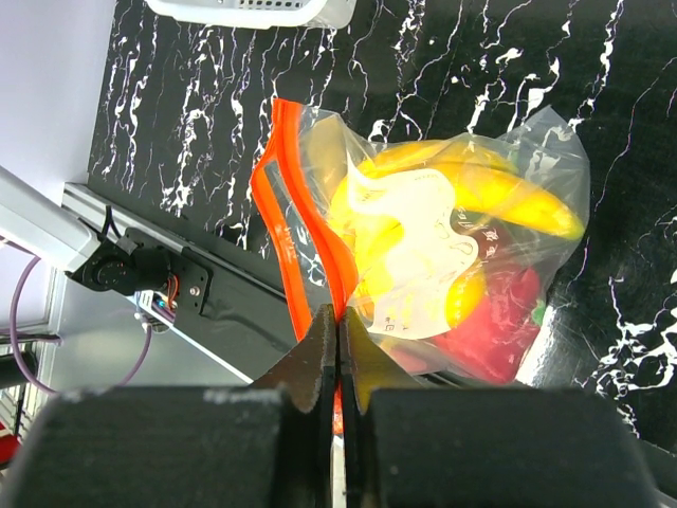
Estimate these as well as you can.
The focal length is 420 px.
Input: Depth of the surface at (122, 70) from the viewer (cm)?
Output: It's 67.0 cm away.
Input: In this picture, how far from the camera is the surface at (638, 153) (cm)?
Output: It's about 34.1 cm away.
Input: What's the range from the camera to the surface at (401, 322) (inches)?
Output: Approximately 10.0 in.
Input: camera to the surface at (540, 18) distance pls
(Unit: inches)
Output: I'd estimate 14.7 in.
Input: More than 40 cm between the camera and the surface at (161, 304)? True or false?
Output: true
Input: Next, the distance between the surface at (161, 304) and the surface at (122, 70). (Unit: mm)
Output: Roughly 387 mm.
